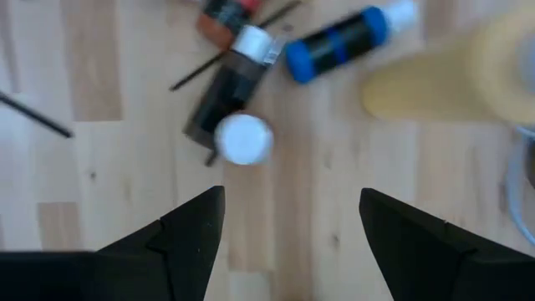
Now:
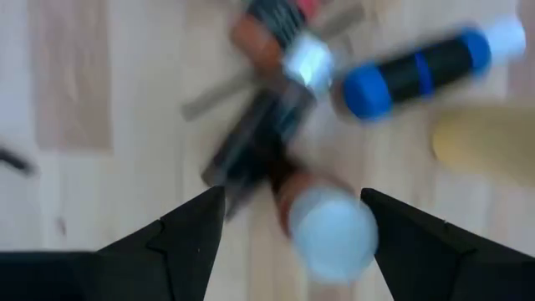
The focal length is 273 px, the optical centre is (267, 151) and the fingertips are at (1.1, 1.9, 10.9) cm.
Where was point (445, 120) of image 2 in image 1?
[370, 80]
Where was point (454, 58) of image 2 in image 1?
[360, 31]
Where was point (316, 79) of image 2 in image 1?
[257, 52]
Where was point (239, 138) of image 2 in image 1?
[208, 100]
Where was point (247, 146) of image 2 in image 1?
[215, 106]
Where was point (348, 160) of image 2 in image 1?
[297, 117]
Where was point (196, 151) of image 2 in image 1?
[180, 115]
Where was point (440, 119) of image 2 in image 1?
[365, 80]
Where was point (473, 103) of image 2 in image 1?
[389, 63]
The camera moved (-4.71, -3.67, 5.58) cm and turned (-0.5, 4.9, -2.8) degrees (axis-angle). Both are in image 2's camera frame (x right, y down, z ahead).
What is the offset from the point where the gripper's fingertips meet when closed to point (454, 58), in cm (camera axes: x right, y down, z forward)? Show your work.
Match in image 1: (360, 31)
Lens distortion: small
Corrected for the turn = (360, 31) rotated by (0.5, -4.9, 2.8) degrees = (341, 35)
Disparity in x = 341 − 454 = -113 px
Pixels from centre = 341 − 267 = 74 px
Depth = (focal length × move right − pixels from centre × move ahead) ÷ disparity = (273 × (-4.71) − 74 × 5.58) ÷ (-113) = (-1285.83 − 412.92) ÷ (-113) = -1698.75 ÷ (-113) = 15.0 cm
Right of the camera = (x − centre x) × depth ÷ focal length = (454 − 267) × 15.0 ÷ 273 = 10.3 cm
Down from the camera = (y − centre y) × depth ÷ focal length = (58 − 151) × 15.0 ÷ 273 = -5.1 cm
Offset = (right, down, depth) − fingertips = (10.3, -5.1, 15.0) − (1.1, 1.9, 10.9) = (9.2, -7.0, 4.1) cm
If I closed now, would that point be between the fingertips? no
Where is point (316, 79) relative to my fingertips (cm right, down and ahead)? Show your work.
Match in image 1: (257, 52)
Lens distortion: small
Corrected for the turn = (257, 52) rotated by (0.5, -4.9, 2.8) degrees = (238, 48)
Disparity in x = 238 − 316 = -78 px
Pixels from centre = 238 − 267 = -29 px
Depth = (focal length × move right − pixels from centre × move ahead) ÷ disparity = (273 × (-4.71) − (-29) × 5.58) ÷ (-78) = (-1285.83 − (-161.82)) ÷ (-78) = -1124.01 ÷ (-78) = 14.4 cm
Right of the camera = (x − centre x) × depth ÷ focal length = (316 − 267) × 14.4 ÷ 273 = 2.6 cm
Down from the camera = (y − centre y) × depth ÷ focal length = (79 − 151) × 14.4 ÷ 273 = -3.8 cm
Offset = (right, down, depth) − fingertips = (2.6, -3.8, 14.4) − (1.1, 1.9, 10.9) = (1.5, -5.7, 3.5) cm
If I closed now, would that point be between the fingertips? no
